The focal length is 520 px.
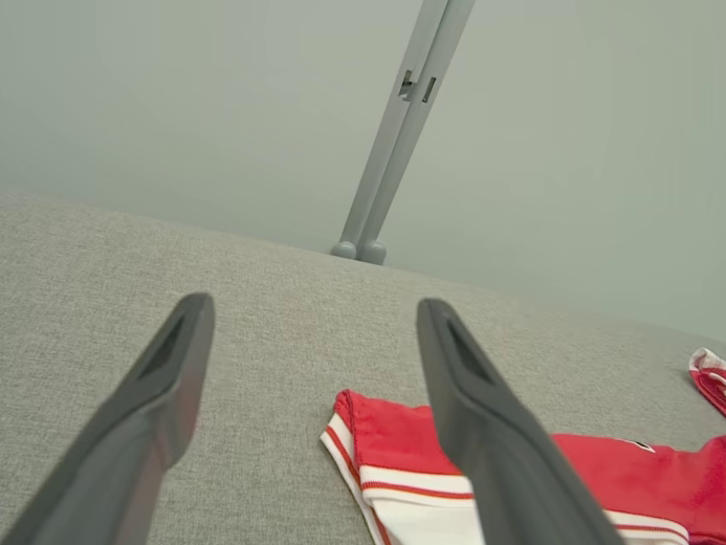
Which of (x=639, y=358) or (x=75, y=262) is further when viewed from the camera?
(x=639, y=358)

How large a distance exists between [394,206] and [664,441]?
49.4cm

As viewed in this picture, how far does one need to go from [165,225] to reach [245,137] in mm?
293

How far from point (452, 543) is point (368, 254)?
614 millimetres

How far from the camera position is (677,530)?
262mm

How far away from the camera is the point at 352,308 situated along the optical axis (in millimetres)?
368

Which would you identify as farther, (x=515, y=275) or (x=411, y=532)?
(x=515, y=275)

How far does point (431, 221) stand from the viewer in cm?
80.6

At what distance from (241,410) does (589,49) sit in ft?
2.297

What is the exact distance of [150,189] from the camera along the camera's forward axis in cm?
65.9

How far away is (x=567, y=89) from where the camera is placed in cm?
74.4

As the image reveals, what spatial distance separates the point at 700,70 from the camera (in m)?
0.781

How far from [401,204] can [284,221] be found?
178 mm

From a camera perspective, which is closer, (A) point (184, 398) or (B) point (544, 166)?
(A) point (184, 398)

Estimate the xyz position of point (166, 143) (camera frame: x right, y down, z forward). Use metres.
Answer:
(-0.254, -0.169, 0.636)

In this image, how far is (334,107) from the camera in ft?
2.194

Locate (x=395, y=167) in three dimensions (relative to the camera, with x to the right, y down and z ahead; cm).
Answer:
(4.3, -15.1, 74.1)

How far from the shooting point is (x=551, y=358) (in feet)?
1.342

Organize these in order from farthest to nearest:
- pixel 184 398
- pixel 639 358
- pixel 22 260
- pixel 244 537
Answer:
pixel 639 358, pixel 22 260, pixel 244 537, pixel 184 398

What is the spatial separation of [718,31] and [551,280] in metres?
0.417

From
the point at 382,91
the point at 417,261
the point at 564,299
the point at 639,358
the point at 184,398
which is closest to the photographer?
the point at 184,398

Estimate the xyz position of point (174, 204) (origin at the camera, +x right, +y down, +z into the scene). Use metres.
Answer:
(-0.259, -0.094, 0.678)

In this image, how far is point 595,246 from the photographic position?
0.901m
